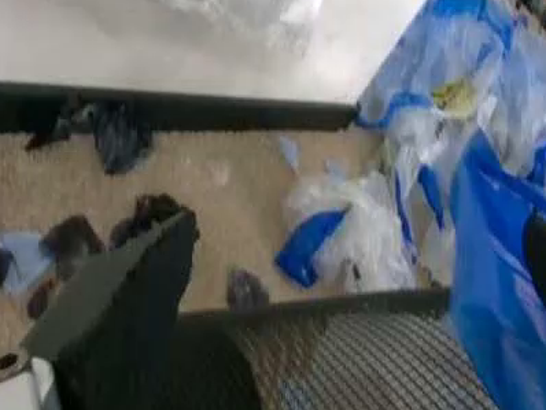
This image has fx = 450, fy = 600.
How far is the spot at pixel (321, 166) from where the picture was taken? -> approximately 79.0 centimetres
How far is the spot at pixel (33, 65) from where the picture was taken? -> approximately 46.4 centimetres
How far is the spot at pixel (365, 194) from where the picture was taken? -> approximately 62.9 centimetres
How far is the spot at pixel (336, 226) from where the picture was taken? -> approximately 60.6 centimetres
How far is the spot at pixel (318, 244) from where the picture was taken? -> approximately 60.7 centimetres
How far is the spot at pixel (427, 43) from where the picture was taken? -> approximately 94.1 centimetres
